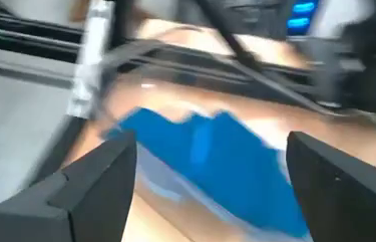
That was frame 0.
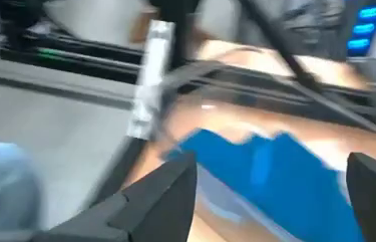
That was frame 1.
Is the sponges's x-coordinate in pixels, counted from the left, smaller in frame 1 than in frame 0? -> No.
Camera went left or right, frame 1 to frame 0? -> Right.
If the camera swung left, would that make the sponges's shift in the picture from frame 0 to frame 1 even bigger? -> Yes.
